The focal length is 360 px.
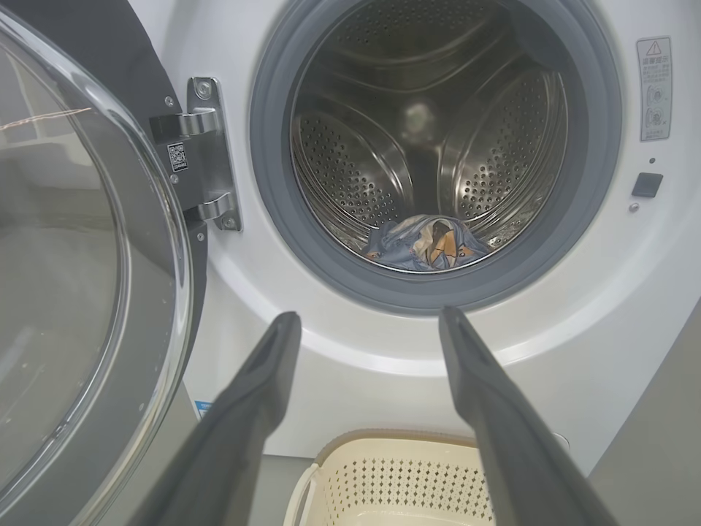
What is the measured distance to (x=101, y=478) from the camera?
19.1 cm

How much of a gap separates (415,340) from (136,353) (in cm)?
27.9

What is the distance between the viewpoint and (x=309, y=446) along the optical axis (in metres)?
0.511

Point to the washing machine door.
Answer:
[22,277]

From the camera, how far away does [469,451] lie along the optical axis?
0.424 m

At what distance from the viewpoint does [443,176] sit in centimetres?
57.0

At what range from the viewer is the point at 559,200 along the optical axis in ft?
1.061

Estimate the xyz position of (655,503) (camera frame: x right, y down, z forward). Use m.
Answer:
(0.436, 0.347, 0.457)

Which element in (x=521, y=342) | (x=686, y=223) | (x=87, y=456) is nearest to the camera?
(x=87, y=456)

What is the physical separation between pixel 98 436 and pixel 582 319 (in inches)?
16.66

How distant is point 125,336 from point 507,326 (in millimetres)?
357

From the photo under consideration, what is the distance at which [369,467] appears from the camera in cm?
45.7

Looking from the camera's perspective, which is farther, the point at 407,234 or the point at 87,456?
the point at 407,234

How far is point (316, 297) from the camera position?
15.79 inches

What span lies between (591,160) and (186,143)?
1.116 ft

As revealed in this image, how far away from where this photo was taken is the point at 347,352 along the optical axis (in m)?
0.424

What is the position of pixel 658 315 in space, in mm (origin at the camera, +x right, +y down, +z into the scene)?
(317, 55, 334)
